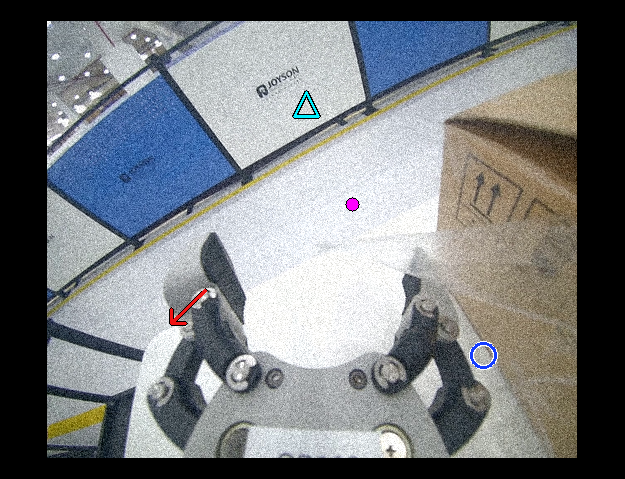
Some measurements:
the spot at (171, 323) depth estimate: 1.23 metres.
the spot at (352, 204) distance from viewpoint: 1.26 metres.
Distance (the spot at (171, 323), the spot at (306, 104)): 2.06 metres.
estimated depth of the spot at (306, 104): 1.80 metres.
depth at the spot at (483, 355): 0.16 metres.
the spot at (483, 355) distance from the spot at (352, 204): 1.15 metres.
